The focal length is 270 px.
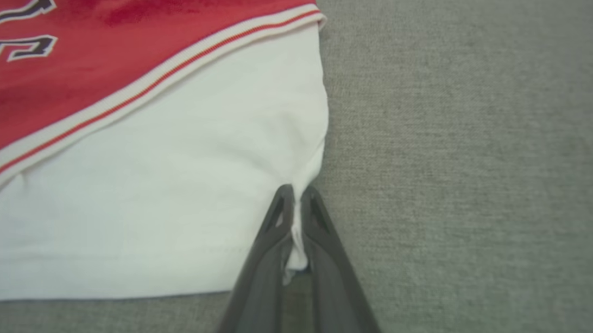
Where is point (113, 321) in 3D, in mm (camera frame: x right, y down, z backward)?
(-59, 50, -82)

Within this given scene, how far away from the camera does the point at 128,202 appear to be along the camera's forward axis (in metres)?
0.098

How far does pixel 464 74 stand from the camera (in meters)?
0.122

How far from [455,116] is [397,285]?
0.071m

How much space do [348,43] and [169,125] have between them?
0.316 ft

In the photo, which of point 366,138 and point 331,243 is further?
point 366,138

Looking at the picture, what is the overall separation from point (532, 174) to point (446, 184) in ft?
0.100

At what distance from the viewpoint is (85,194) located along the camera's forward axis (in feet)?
0.324

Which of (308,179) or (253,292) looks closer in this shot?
(253,292)

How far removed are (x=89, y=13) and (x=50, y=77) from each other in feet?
0.183

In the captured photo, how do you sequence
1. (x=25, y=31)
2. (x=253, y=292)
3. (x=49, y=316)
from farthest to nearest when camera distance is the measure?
(x=25, y=31)
(x=49, y=316)
(x=253, y=292)

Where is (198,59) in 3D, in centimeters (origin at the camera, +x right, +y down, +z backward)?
(-4.7, -5.1, -12.6)

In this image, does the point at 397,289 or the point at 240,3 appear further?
the point at 240,3

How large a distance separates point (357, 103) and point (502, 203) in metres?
0.064

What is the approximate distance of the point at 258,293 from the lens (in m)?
0.063

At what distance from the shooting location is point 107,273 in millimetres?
88

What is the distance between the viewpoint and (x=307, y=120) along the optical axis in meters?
0.110

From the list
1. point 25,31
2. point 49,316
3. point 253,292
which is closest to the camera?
point 253,292

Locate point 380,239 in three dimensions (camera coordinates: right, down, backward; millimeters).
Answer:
(27, 24, -88)

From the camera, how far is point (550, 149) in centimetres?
10.0

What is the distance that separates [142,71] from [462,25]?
0.164 metres

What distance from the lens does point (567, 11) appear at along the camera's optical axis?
14.7cm

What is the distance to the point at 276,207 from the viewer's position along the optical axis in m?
0.089
